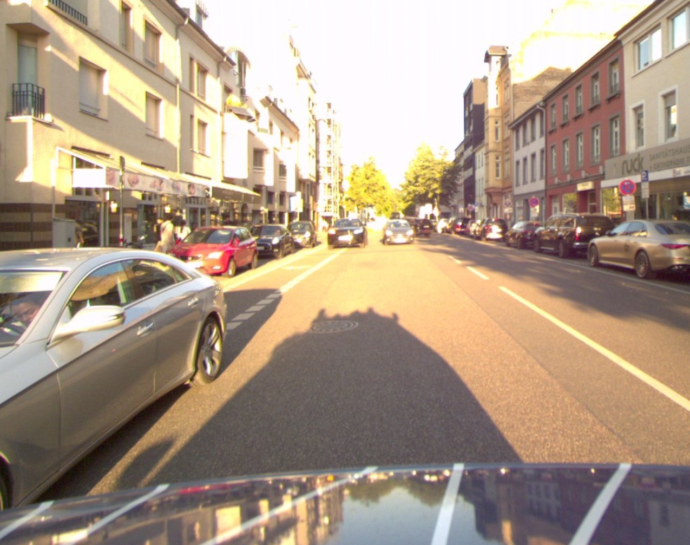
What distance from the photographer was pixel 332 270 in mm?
16545

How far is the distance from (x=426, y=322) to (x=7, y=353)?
16.7 ft

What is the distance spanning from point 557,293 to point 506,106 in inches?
1520

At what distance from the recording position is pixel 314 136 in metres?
53.4

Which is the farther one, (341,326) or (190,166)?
(190,166)

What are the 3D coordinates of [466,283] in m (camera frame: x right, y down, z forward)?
(2.96, 0.29, 11.54)

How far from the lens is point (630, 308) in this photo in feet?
25.5

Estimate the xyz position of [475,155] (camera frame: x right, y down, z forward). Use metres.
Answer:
(16.90, -14.85, 60.29)

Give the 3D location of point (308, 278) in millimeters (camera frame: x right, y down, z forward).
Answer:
(-855, 143, 14591)

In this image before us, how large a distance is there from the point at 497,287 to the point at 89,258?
13375 mm

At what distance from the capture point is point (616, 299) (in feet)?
28.7

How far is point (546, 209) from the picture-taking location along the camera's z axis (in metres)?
31.9

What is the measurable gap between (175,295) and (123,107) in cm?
1619

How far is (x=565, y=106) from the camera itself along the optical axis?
2784cm

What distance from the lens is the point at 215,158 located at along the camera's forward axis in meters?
27.8

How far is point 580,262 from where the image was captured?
16.9 metres

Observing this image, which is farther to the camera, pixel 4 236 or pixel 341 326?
pixel 4 236

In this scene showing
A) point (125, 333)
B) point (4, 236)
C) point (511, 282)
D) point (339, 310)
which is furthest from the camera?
point (4, 236)

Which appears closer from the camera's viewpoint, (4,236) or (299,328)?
(299,328)

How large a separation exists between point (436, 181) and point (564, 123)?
1521 inches

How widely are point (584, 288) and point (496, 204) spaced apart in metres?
39.4

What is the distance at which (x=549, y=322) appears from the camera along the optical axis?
705 cm

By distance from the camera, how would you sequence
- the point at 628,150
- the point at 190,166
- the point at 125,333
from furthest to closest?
the point at 190,166
the point at 628,150
the point at 125,333
